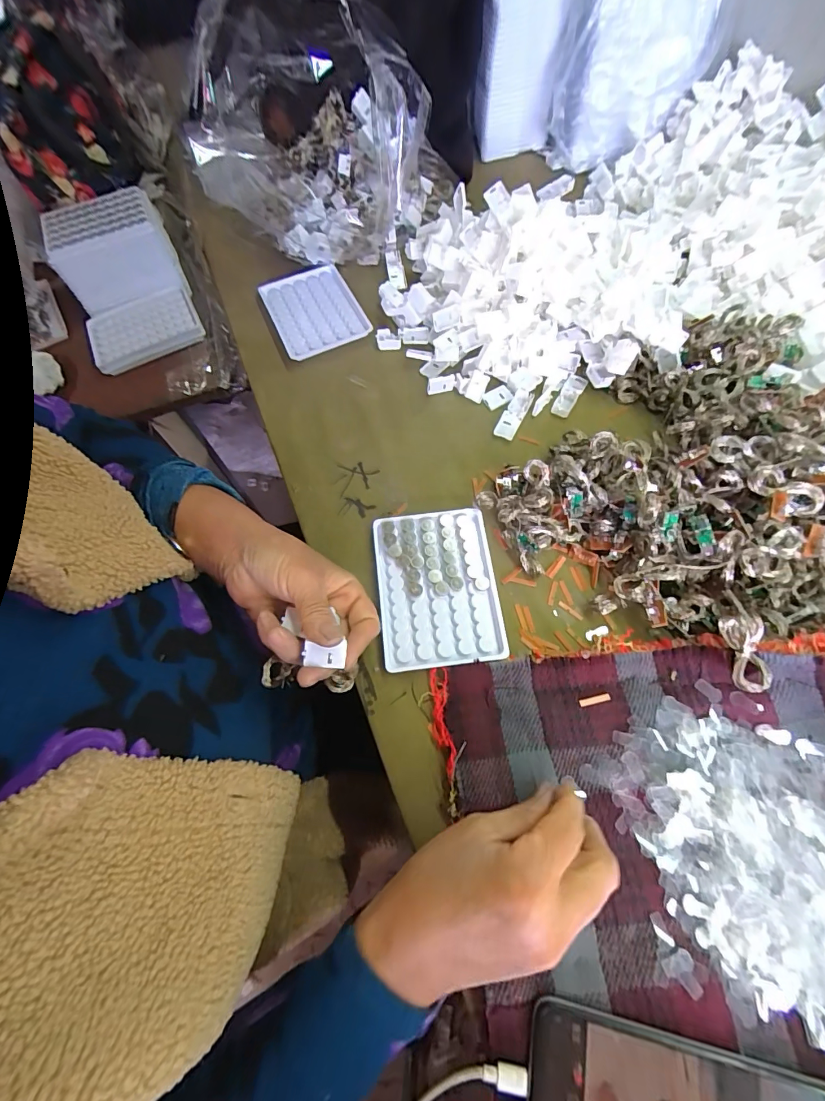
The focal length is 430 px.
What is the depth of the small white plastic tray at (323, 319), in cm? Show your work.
Edge pixels: (273, 326), (354, 295)
Actual size ≈ 9.7 cm
Size in the image = √((354 - 273)² + (326 - 295)²) = 87 px
Depth = focal length × actual size / size in the image = 430 × 9.7 / 87 = 47.9 cm
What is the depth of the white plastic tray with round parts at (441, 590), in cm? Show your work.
Edge pixels: (429, 512), (450, 667)
Actual size ≈ 12.7 cm
Size in the image = √((450 - 429)² + (667 - 512)²) = 156 px
Depth = focal length × actual size / size in the image = 430 × 12.7 / 156 = 35.0 cm
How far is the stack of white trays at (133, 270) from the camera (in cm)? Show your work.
Edge pixels: (86, 201), (151, 362)
Actual size ≈ 21.3 cm
Size in the image = √((151 - 86)² + (362 - 201)²) = 174 px
Depth = focal length × actual size / size in the image = 430 × 21.3 / 174 = 52.6 cm
